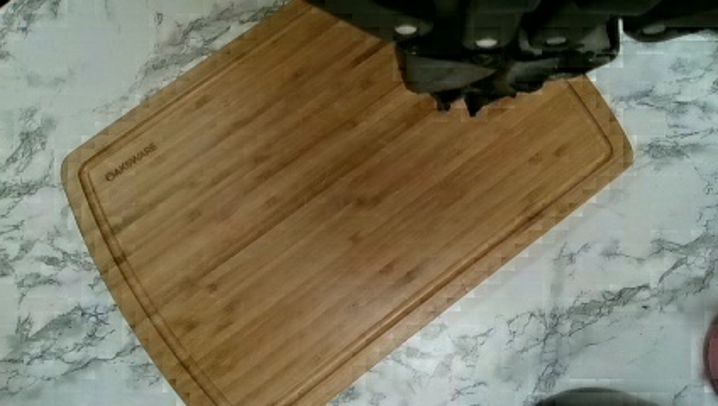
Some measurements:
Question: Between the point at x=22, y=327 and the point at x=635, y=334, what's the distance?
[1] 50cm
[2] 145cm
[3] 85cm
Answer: [1] 50cm

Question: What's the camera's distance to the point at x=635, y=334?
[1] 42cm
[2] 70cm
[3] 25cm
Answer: [1] 42cm

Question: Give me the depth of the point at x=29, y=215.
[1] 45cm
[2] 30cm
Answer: [1] 45cm

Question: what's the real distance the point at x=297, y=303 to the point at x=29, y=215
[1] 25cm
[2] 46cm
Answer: [1] 25cm

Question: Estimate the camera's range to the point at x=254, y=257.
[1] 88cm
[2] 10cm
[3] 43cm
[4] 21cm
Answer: [3] 43cm

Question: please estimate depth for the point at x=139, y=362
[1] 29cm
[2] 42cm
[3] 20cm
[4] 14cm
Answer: [2] 42cm

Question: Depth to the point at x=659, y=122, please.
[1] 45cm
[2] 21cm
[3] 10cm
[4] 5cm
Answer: [1] 45cm

